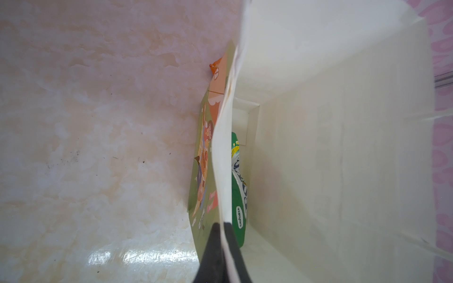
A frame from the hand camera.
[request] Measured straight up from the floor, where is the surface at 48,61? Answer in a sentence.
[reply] Relative to the floor, the height of the surface at 48,61 is 0 millimetres.
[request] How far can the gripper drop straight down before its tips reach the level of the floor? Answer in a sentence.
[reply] To bring its tips level with the floor, the hand must descend 217 millimetres.
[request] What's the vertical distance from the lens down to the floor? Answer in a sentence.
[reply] The camera is 311 millimetres above the floor.
